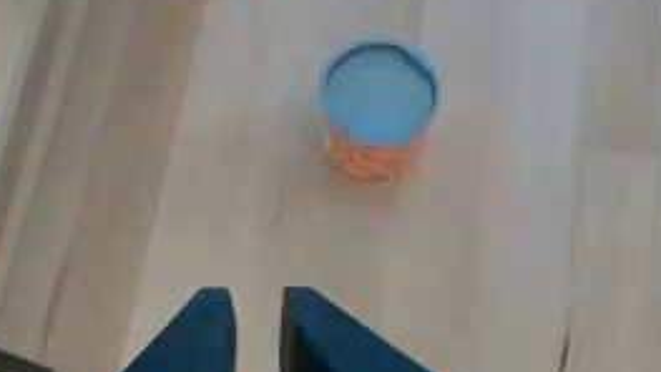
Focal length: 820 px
Prompt: Point (212, 360): more than 3.9 cm from the lens or not? Format: JSON
Response: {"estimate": true}

Prompt: Out of point (51, 71) and point (8, 21), which one is the farther away? Format: JSON
Response: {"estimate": "point (51, 71)"}

Prompt: If I'm looking through this camera, how far away is point (614, 250)? [cm] Format: JSON
Response: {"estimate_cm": 49.1}

Prompt: camera-to-point (503, 11) minus camera-to-orange-banded can at pixel (375, 114)? [cm] Format: JSON
Response: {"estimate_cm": 8.0}

